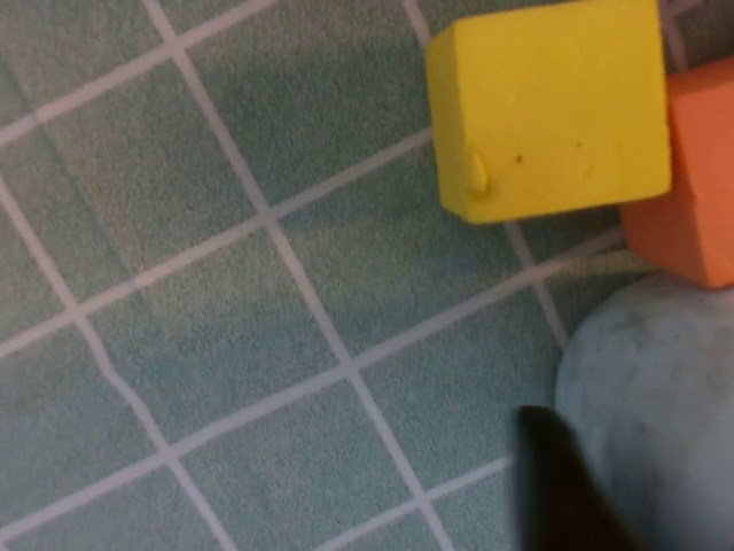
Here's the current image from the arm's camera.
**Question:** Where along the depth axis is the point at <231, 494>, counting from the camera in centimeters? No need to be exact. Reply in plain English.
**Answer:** As far as I can tell, the point at <231, 494> is 17 centimetres from the camera.

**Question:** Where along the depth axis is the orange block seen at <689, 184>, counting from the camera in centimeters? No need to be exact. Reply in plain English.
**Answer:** As far as I can tell, the orange block seen at <689, 184> is 12 centimetres from the camera.

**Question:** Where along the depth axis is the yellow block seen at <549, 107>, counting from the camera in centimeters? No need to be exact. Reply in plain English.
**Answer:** As far as I can tell, the yellow block seen at <549, 107> is 12 centimetres from the camera.

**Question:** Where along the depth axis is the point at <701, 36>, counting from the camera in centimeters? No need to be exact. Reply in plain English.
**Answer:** As far as I can tell, the point at <701, 36> is 15 centimetres from the camera.

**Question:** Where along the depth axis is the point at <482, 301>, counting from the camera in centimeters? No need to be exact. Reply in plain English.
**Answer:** As far as I can tell, the point at <482, 301> is 16 centimetres from the camera.

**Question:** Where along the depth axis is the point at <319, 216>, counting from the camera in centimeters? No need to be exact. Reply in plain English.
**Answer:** As far as I can tell, the point at <319, 216> is 15 centimetres from the camera.

